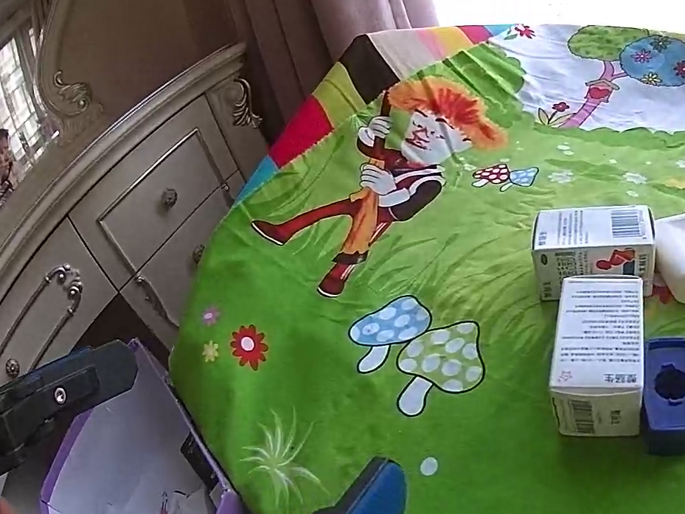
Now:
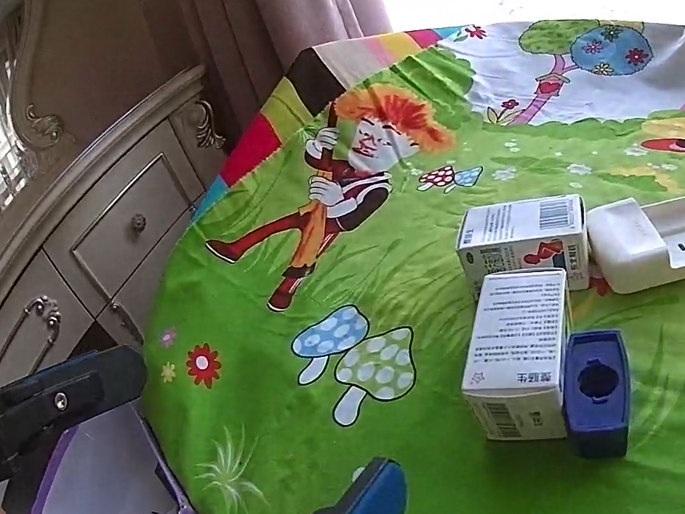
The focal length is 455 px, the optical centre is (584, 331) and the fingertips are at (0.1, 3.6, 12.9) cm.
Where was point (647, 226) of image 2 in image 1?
out of view
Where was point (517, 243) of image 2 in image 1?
[592, 249]
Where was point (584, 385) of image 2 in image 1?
[660, 387]
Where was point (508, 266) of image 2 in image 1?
[581, 270]
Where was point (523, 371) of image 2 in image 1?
[609, 372]
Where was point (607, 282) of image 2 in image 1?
[670, 291]
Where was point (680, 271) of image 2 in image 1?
out of view
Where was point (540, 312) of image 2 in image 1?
[622, 317]
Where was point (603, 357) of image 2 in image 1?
[677, 362]
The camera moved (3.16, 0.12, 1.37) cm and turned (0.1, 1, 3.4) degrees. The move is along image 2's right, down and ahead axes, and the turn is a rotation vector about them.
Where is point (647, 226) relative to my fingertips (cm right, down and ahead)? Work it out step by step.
In image 1: out of view, so can't triangulate
Depth by eye: about 25.3 cm
Right of the camera: about 3.6 cm
Down from the camera: about -6.0 cm
From the fingertips = (right, down, depth) - fingertips = (3.6, -6.0, 25.3) - (0.1, 3.6, 12.9) = (3.5, -9.6, 12.4) cm
Between the fingers? no
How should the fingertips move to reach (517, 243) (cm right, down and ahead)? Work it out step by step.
In image 1: (592, 249)
Lens distortion: small
With the camera's turn undone = (592, 249) rotated by (-0.1, -1, -3.4) degrees = (579, 250)
Shift in x = 579 - 517 = 62 px
Pixels from centre = 579 - 584 = -5 px
Depth = (focal length * move right - pixels from centre * move ahead) / shift = (455 * 3.16 - (-5) * 1.37) / 62 = (1437.8 - (-6.85)) / 62 = 1444.65 / 62 = 23.3 cm
Right of the camera = (x - centre x) * depth / focal length = (517 - 584) * 23.3 / 455 = -3.4 cm
Down from the camera = (y - centre y) * depth / focal length = (243 - 331) * 23.3 / 455 = -4.5 cm
From the fingertips = (right, down, depth) - fingertips = (-3.4, -4.5, 23.3) - (0.1, 3.6, 12.9) = (-3.5, -8.1, 10.4) cm
Between the fingers? no
